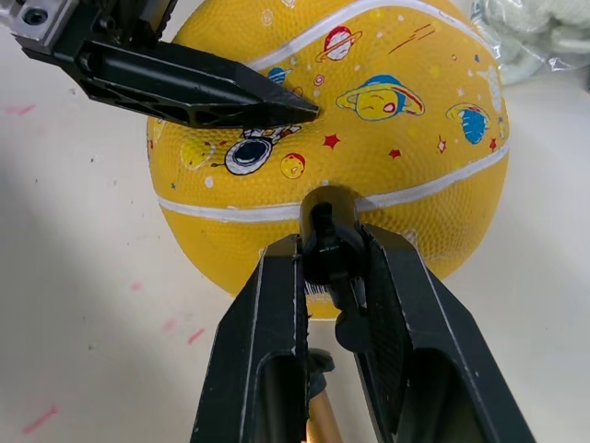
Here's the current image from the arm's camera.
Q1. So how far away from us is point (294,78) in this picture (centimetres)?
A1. 13.0 cm

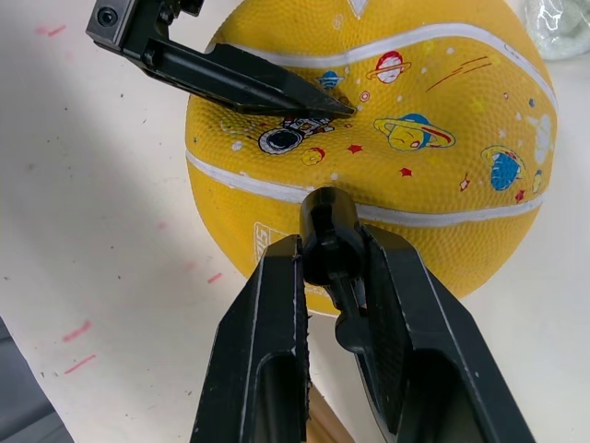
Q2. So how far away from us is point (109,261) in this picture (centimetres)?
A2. 26.9 cm

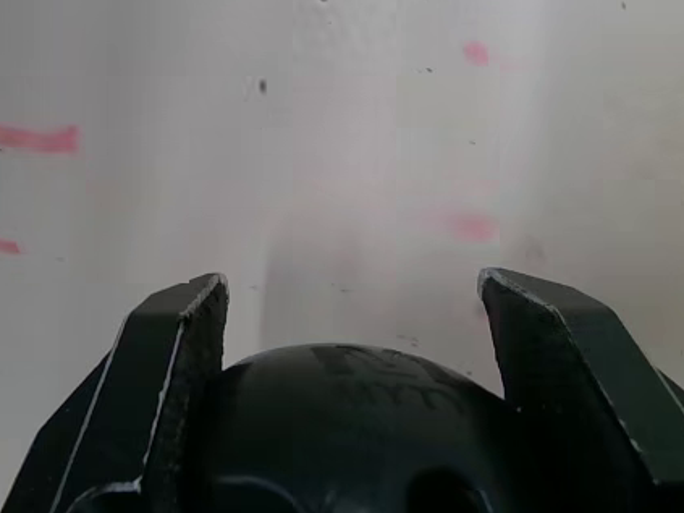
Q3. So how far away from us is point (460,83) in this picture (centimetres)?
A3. 13.7 cm

